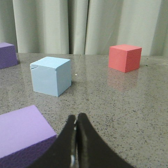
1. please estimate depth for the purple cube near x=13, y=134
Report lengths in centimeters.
15.4 cm.
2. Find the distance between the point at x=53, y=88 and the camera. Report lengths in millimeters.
336 mm.
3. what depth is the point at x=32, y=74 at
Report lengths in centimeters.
34.2 cm.
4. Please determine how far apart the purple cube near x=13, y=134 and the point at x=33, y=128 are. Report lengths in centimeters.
1.8 cm.
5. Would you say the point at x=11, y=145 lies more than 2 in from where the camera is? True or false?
True.
